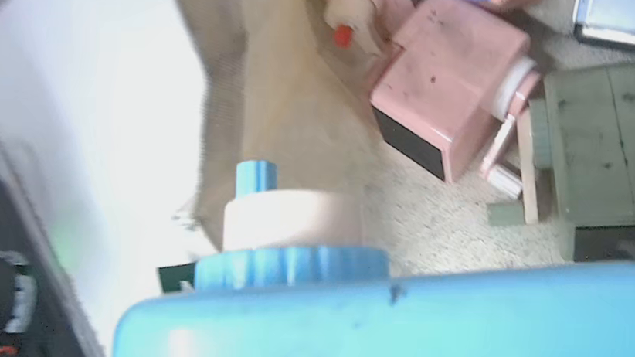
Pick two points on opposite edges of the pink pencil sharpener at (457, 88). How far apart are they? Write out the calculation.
Real size: about 6.1 cm
Endpoints: (394, 44), (503, 121)
Size in the image = sqrt((503 - 394)^2 + (121 - 44)^2) = 133 px
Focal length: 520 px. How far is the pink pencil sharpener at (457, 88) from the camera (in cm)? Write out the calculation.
Depth = focal length * real size / size in the image = 520 * 6.1 / 133 = 23.8 cm
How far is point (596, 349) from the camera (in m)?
0.064
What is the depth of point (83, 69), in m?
0.415
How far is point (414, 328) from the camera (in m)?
0.065
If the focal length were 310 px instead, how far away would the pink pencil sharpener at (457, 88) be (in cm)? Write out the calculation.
Depth = focal length * real size / size in the image = 310 * 6.1 / 133 = 14.2 cm
